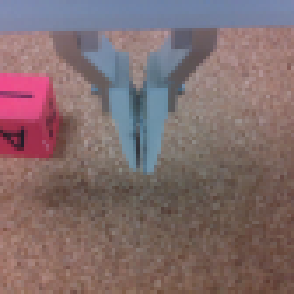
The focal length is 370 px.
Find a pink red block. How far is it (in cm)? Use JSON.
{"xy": [22, 120], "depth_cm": 19.7}
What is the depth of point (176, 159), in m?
0.23
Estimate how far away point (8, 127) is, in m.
0.20
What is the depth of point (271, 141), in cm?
23.7
